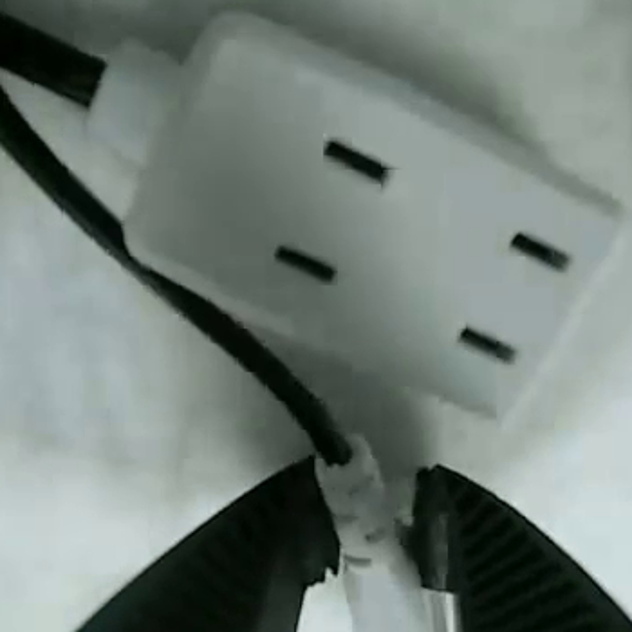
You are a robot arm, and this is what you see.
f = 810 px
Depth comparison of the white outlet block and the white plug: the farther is the white plug.
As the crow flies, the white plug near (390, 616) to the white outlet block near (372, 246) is 0.060 m.
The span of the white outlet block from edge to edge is 0.032 m.
